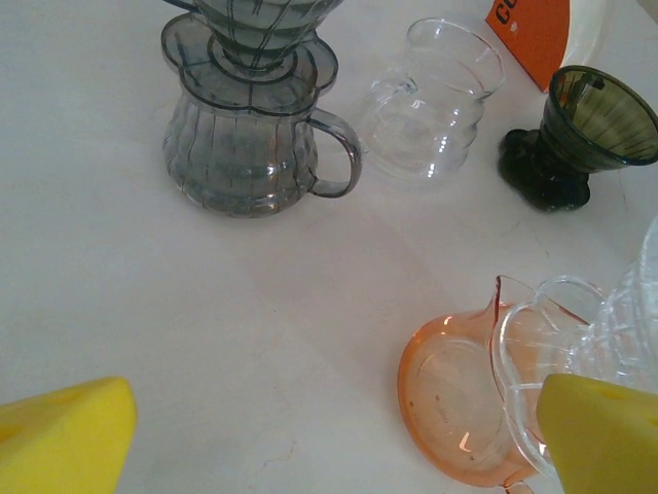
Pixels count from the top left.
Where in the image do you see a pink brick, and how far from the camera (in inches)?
Not found.
Looking at this photo, what's the depth of the grey dripper (inches)? No need to be exact.
7
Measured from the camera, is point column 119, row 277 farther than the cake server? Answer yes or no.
Not in this picture.
